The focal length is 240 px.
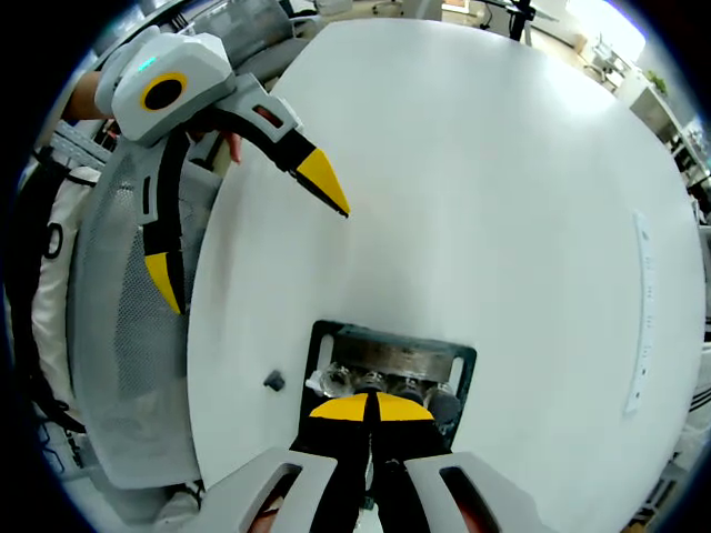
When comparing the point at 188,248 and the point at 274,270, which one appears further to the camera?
the point at 188,248

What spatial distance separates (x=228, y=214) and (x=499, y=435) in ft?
1.203

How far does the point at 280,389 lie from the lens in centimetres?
18.6

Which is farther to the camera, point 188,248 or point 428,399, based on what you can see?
point 188,248

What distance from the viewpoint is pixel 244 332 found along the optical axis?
206 millimetres

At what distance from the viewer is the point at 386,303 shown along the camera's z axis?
0.194m

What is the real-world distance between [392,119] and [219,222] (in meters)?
0.230

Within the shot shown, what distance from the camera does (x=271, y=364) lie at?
198 mm

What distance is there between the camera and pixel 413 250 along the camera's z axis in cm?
19.7

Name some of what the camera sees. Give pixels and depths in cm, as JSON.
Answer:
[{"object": "loose stopper", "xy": [273, 380], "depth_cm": 18.5}]

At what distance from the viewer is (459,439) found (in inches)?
6.65

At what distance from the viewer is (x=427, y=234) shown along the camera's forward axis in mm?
197

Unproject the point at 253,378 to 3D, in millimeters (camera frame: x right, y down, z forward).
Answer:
(-111, 94, 199)

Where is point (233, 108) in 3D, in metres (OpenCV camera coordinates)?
(-0.086, -0.113, 0.103)

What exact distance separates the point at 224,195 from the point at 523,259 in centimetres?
33.0

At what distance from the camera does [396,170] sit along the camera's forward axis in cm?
20.9

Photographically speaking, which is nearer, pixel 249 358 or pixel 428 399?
pixel 428 399

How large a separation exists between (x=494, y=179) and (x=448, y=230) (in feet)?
0.269
